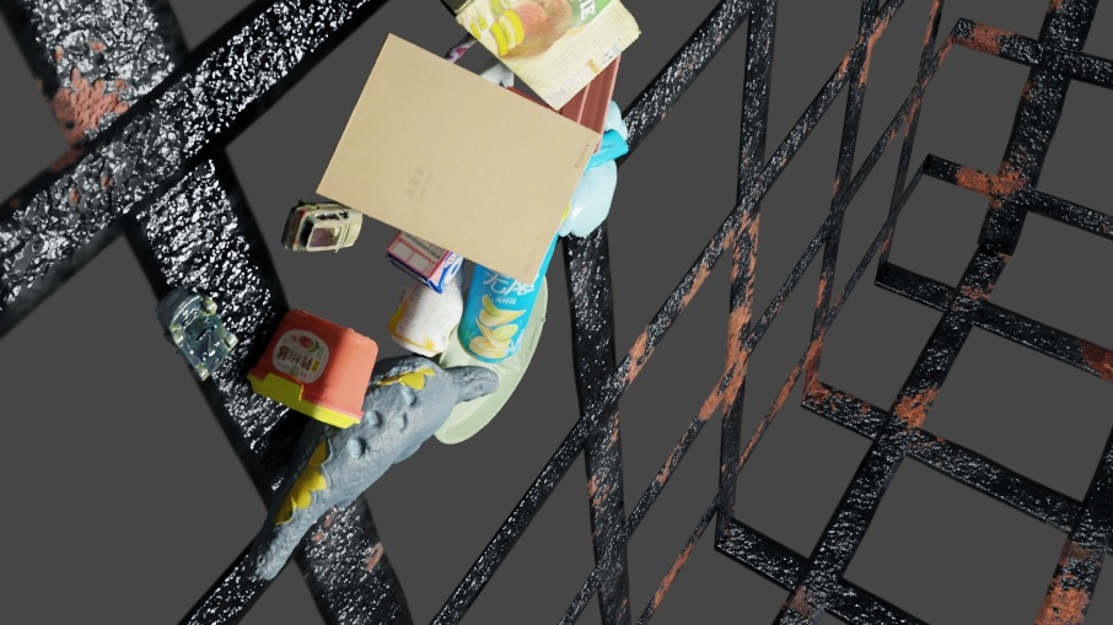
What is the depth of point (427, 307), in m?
1.089
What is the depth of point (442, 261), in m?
1.062
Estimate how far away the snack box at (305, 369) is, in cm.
97.4
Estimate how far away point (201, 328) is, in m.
0.846
